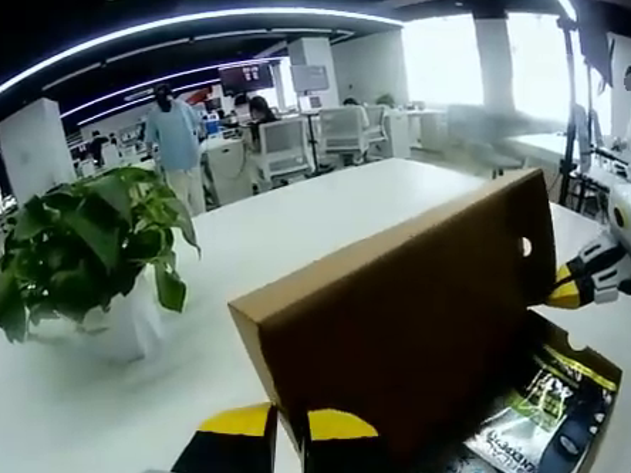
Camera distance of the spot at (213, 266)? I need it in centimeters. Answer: I'd say 62.9 cm.
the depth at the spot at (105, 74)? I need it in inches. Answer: Depth: 153.4 in.
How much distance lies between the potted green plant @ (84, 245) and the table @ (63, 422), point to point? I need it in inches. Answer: Roughly 11.4 in in a straight line.
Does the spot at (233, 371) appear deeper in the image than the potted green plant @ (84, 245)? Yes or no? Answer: yes
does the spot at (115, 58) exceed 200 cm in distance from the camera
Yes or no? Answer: yes
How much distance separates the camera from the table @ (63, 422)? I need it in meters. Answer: Roughly 0.259 m from the viewpoint.
